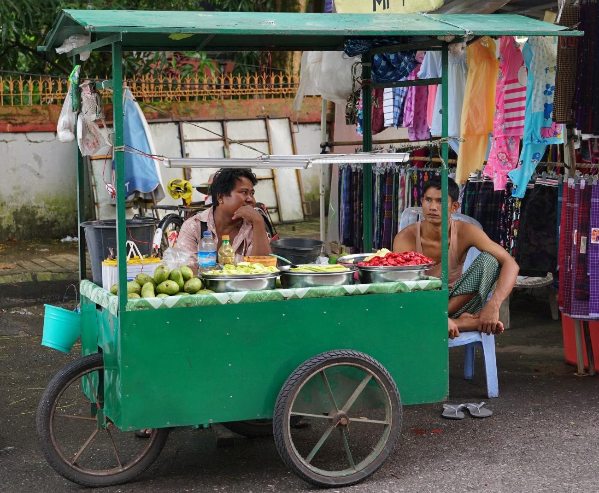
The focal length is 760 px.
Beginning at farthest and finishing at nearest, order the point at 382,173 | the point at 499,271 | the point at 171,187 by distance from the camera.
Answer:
the point at 171,187 > the point at 382,173 > the point at 499,271

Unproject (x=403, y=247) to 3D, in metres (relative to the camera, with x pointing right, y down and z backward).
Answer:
(0.69, 0.01, -5.05)

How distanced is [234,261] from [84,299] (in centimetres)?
85

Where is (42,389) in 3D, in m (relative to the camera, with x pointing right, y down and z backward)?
(-1.72, 0.96, -5.11)

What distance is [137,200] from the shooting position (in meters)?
9.16

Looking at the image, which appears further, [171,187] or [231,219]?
[171,187]

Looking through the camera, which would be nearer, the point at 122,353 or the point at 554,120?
the point at 122,353

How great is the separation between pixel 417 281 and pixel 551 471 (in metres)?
1.13

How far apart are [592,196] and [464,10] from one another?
5.66 feet

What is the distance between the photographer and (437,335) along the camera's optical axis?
3.82 meters

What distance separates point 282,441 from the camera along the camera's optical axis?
3412 millimetres

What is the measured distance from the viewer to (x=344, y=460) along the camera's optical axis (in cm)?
388

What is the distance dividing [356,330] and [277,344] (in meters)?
0.40

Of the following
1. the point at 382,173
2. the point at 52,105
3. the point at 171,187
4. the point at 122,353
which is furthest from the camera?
the point at 52,105

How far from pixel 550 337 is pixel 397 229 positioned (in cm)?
164

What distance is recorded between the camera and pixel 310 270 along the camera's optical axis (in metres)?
3.74

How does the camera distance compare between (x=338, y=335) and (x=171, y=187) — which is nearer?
(x=338, y=335)

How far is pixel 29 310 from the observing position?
7488 mm

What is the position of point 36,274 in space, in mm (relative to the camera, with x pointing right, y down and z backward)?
(-2816, 298, -8164)

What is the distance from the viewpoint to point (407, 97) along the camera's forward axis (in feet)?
22.7

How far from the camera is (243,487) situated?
358 cm

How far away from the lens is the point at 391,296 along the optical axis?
3.72m

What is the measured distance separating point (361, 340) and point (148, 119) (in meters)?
7.76
